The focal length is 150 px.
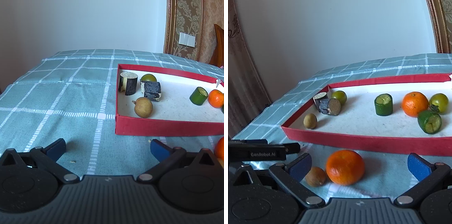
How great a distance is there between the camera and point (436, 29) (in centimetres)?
58.1

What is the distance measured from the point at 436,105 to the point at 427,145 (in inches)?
3.27

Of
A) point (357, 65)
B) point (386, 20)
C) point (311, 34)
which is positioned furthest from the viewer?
point (311, 34)

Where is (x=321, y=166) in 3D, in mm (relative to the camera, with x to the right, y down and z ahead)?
(-28, 76, 210)

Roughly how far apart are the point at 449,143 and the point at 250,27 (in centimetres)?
129.4

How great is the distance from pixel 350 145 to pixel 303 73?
894 mm

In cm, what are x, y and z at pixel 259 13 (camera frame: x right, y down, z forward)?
(-59.9, -70.0, 83.3)

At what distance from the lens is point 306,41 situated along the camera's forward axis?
2.910ft

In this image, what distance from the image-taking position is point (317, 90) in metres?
0.512

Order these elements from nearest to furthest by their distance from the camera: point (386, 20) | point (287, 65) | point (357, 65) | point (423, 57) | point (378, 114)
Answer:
point (378, 114) → point (423, 57) → point (357, 65) → point (386, 20) → point (287, 65)

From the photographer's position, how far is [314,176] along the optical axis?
0.563ft

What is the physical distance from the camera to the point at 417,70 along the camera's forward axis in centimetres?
39.5

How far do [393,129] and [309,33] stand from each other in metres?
0.858

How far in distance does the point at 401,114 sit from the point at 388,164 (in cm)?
10.5

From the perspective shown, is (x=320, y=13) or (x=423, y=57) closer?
(x=423, y=57)

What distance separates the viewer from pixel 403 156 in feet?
0.566

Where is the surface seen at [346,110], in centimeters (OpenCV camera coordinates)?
(1.4, -0.3, 31.6)

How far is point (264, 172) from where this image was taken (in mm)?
84

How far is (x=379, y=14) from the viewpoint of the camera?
2.307 ft

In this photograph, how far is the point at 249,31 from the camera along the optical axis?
0.911m

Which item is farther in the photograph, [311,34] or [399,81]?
[311,34]

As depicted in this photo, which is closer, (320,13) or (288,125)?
(288,125)

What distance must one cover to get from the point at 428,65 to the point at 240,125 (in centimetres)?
111.0
